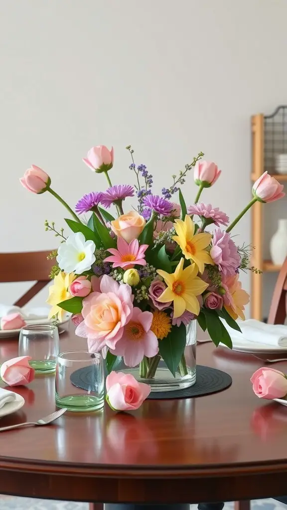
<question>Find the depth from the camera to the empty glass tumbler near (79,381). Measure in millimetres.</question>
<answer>1652</answer>
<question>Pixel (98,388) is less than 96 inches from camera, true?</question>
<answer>Yes</answer>
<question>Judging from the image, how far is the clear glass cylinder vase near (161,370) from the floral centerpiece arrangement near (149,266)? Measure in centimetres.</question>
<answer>18.7</answer>
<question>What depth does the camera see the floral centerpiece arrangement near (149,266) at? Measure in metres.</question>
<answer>1.590</answer>
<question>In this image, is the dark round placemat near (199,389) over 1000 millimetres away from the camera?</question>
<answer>Yes</answer>
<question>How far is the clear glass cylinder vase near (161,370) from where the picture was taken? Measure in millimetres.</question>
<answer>1663</answer>
